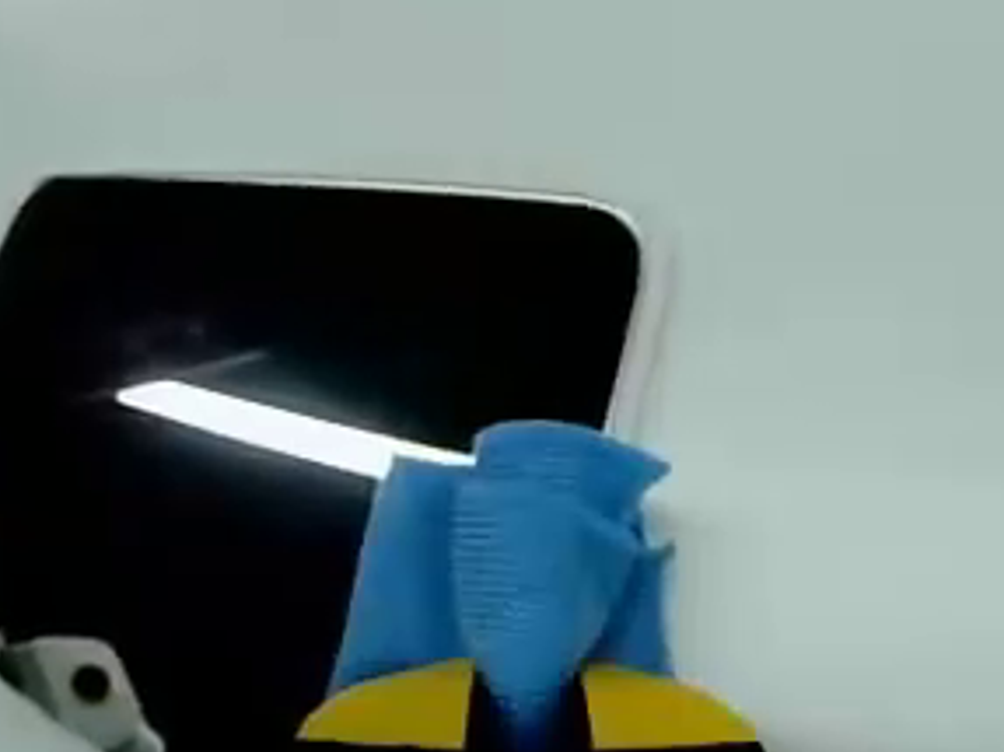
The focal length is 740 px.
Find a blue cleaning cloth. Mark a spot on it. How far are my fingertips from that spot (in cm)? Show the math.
Where the fingertips would meet: at (548, 642), depth ~ 12.8 cm
Blue cleaning cloth: at (512, 557), depth ~ 10.8 cm
Ahead = object depth - fingertip depth = 10.8 - 12.8 = -2.0 cm
Right of the fingertips ~ -0.8 cm
Down from the fingertips ~ -2.3 cm
Straight-line distance = sqrt(ahead**2 + right**2 + down**2) = sqrt((-2.0)**2 + (-0.8)**2 + (-2.3)**2) = 3.2 cm
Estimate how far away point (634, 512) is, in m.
0.12
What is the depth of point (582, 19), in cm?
20.5
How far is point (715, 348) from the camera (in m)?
0.15
